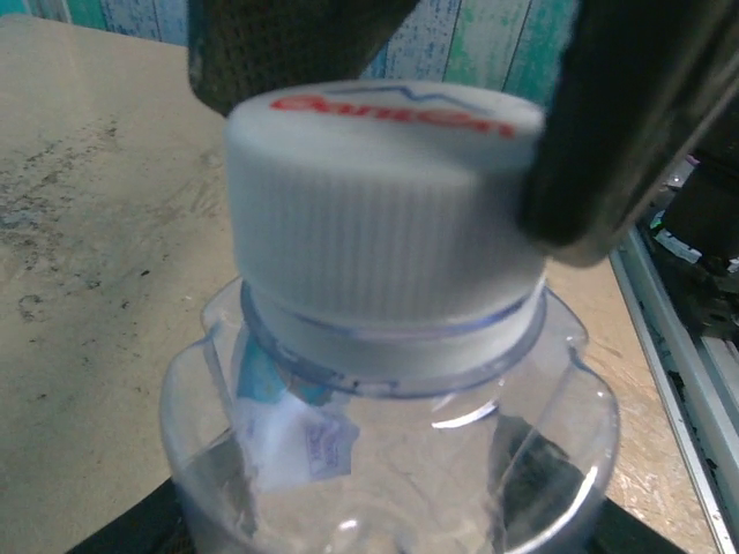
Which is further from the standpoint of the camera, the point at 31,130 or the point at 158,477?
the point at 31,130

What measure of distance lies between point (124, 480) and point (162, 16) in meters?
0.647

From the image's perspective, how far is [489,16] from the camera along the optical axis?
54.6cm

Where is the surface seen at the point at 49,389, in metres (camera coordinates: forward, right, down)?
(0.209, -0.151, 0.053)

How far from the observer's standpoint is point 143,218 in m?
0.310

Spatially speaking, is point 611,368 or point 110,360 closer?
point 110,360

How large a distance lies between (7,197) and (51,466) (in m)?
0.216

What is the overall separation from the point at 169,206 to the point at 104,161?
84 mm

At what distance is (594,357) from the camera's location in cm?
27.1

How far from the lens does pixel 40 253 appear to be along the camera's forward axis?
27.3 cm

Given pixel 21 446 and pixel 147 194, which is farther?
pixel 147 194

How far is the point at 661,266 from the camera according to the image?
0.345 metres

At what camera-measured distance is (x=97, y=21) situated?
63.7 centimetres

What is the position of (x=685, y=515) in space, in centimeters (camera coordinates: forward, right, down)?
(20.6, 14.5, 11.0)

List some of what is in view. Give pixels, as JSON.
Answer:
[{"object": "white cap", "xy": [381, 219]}]

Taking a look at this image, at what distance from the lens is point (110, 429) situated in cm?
20.0

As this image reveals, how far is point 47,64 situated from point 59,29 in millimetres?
123

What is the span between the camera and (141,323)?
24.5 centimetres
